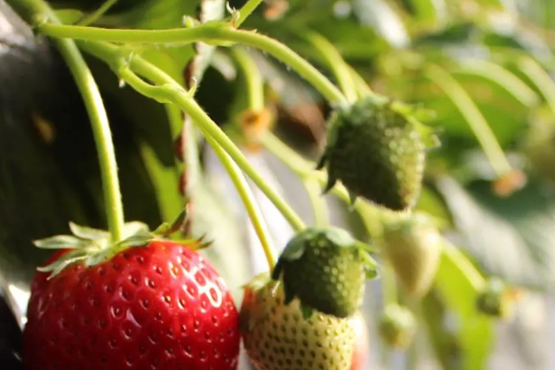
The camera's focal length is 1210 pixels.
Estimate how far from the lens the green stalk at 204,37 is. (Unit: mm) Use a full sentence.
From where the picture was taken, the green stalk at 204,37 is about 184 mm away.
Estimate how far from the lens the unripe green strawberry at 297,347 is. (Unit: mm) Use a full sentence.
From where the picture was taken, the unripe green strawberry at 297,347 is about 198 mm away.
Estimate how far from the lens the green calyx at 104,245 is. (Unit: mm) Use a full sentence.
From where the picture was taken, the green calyx at 104,245 is about 197 mm away.
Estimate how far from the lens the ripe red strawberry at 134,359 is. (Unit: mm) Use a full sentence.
From where the picture was taken, the ripe red strawberry at 134,359 is about 188 mm away.
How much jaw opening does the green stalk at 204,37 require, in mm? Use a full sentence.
In reality, the green stalk at 204,37 is 3 mm wide.
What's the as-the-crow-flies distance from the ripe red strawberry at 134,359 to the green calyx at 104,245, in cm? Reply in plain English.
Straight-line distance, the ripe red strawberry at 134,359 to the green calyx at 104,245: 2 cm.
